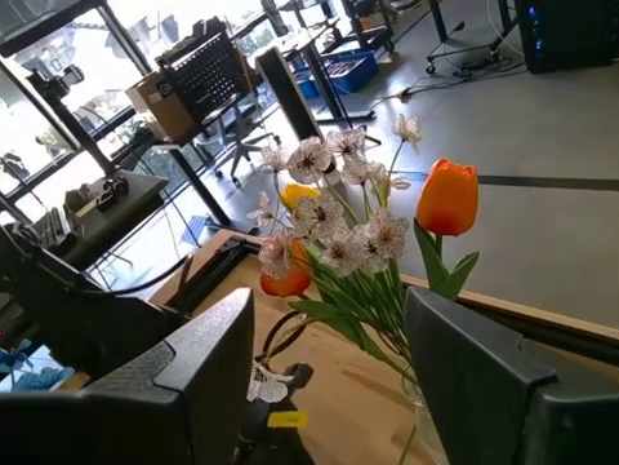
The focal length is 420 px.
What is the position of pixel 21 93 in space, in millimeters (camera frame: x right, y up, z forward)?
(-668, 321, 939)

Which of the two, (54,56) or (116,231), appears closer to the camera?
(116,231)

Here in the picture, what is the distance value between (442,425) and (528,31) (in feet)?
9.890

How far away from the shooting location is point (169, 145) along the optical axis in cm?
247.7

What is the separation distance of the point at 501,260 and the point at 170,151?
6.537 ft

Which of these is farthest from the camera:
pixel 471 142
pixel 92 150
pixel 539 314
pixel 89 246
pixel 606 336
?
pixel 471 142

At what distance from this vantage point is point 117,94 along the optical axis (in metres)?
3.568

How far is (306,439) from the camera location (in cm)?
52.3

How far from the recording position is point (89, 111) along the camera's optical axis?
3.449 meters

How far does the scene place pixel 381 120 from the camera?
319.0 centimetres

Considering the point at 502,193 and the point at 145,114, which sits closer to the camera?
the point at 502,193

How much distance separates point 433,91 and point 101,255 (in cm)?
277.8

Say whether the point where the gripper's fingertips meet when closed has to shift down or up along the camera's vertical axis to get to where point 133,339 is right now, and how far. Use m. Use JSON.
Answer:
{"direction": "down", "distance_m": 0.096}

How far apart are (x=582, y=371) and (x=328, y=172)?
23.0 cm

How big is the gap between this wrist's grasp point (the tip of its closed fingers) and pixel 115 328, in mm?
407

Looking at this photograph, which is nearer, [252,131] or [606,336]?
[606,336]

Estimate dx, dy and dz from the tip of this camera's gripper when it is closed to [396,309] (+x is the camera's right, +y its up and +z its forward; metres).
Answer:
(0.056, -0.038, 0.200)

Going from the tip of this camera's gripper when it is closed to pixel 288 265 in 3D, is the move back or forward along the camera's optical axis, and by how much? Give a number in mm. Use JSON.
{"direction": "forward", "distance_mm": 160}

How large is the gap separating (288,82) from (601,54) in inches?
69.05

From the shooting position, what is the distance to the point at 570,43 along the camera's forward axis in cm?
241.7

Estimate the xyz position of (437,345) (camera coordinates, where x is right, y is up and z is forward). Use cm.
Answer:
(2.6, -2.3, 8.6)

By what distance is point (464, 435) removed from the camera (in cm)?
7.7

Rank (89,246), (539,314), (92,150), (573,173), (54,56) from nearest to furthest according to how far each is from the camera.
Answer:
(539,314)
(89,246)
(92,150)
(573,173)
(54,56)

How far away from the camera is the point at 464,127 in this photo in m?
2.563

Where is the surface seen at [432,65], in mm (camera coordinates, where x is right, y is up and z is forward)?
(998, 1360, 3434)

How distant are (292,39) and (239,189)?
122.4 centimetres

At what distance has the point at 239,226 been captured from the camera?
2975 mm
